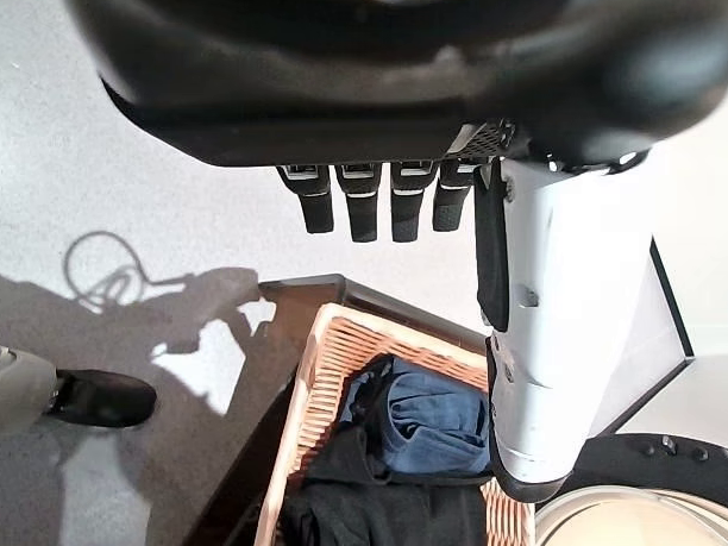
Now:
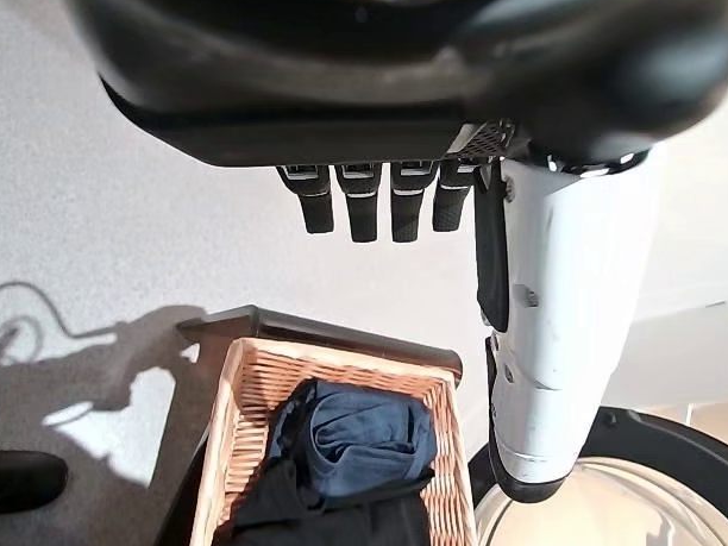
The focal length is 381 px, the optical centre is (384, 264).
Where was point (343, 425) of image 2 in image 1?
[415, 404]
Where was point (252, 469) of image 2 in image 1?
[324, 428]
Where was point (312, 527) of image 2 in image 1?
[375, 496]
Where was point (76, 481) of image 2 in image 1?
[162, 409]
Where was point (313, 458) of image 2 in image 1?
[387, 430]
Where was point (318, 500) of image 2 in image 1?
[383, 471]
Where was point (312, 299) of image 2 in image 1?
[382, 278]
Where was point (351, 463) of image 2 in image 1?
[420, 443]
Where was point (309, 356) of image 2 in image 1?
[388, 332]
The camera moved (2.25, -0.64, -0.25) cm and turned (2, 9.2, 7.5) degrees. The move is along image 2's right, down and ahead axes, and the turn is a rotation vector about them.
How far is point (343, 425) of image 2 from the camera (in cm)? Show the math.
Match in image 1: (415, 404)
Lens distortion: small
Without the rotation = (415, 404) rotated by (-2, -9.2, -7.5) degrees = (373, 417)
Parallax in x = 373 − 343 = 30 px
Pixels from centre = 373 − 384 = -11 px
Depth = (focal length × move right − pixels from centre × move ahead) / parallax = (381 × 2.25 − (-11) × (-0.25)) / 30 = (857.25 − 2.75) / 30 = 854.5 / 30 = 28.5 cm
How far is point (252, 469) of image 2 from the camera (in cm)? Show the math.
Match in image 1: (324, 428)
Lens distortion: small
Without the rotation = (324, 428) rotated by (-2, -9.2, -7.5) degrees = (282, 461)
Parallax in x = 282 − 252 = 30 px
Pixels from centre = 282 − 384 = -102 px
Depth = (focal length × move right − pixels from centre × move ahead) / parallax = (381 × 2.25 − (-102) × (-0.25)) / 30 = (857.25 − 25.5) / 30 = 831.75 / 30 = 27.7 cm
